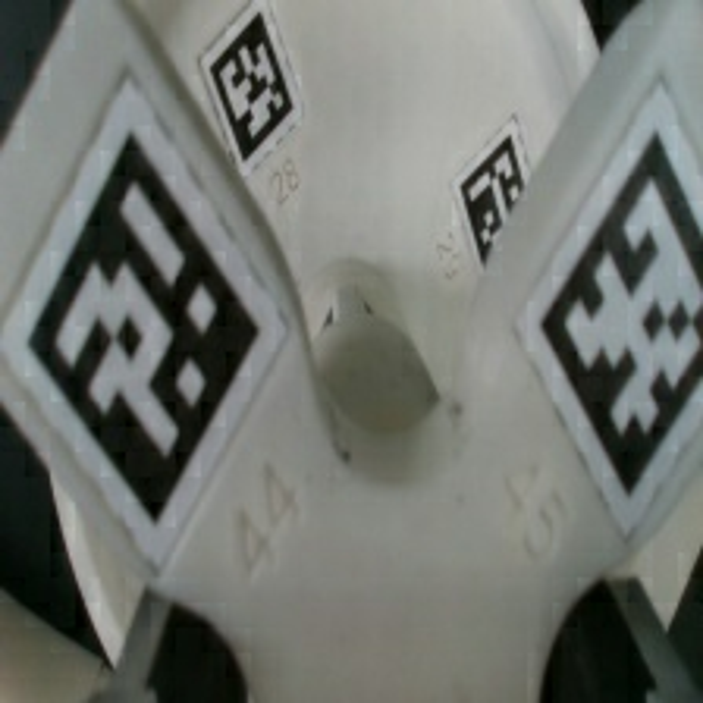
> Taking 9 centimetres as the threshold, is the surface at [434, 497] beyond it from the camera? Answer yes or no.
no
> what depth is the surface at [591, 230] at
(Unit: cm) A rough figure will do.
5 centimetres
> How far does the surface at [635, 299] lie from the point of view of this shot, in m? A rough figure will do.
0.06 metres
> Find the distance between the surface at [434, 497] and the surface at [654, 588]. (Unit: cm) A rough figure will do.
15 centimetres
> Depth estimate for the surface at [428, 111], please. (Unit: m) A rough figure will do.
0.17 metres
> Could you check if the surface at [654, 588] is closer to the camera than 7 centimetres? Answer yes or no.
no
